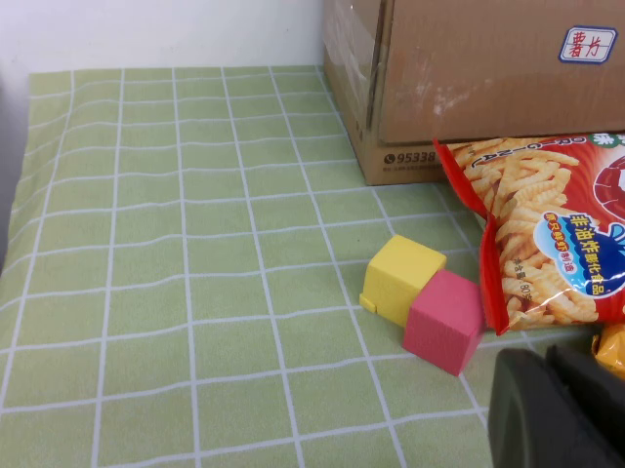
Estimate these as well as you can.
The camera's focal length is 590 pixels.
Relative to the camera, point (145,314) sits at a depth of 355 millimeters.
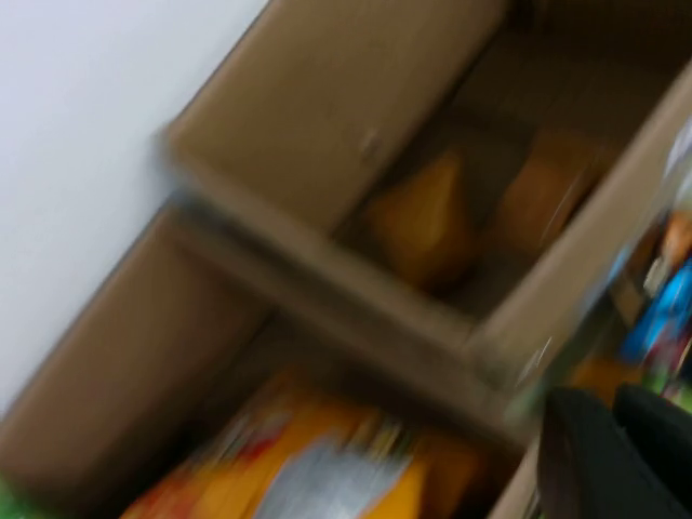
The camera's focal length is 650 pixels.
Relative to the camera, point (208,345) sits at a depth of 430 millimeters.
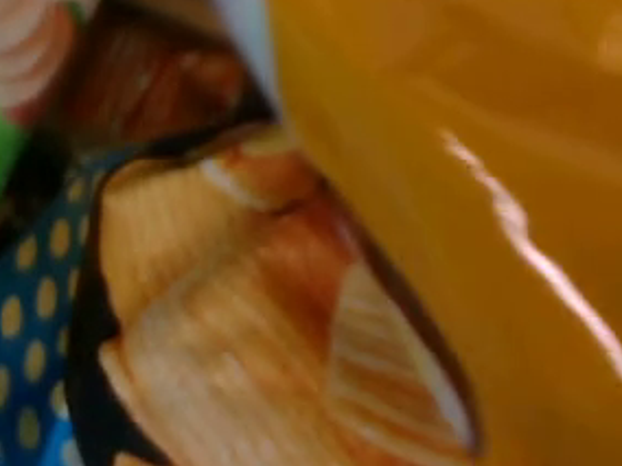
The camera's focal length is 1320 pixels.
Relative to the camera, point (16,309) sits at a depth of 201 millimeters.
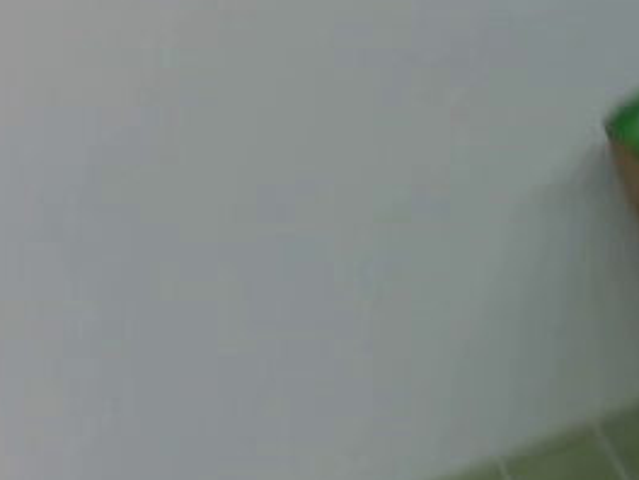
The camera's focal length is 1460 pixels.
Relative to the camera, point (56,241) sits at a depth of 640 millimeters.
